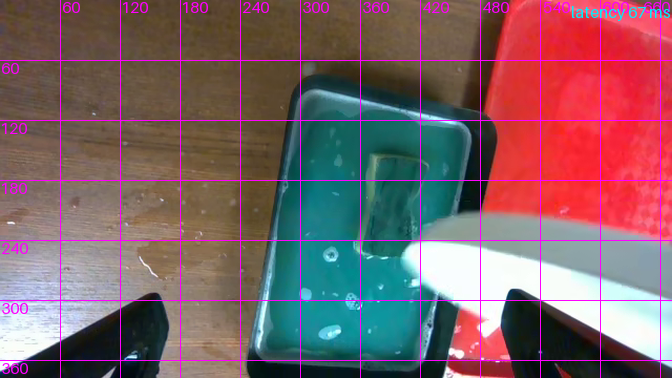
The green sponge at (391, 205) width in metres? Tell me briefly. About 0.045 m.
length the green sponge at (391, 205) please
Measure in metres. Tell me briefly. Around 0.095 m, longest side.
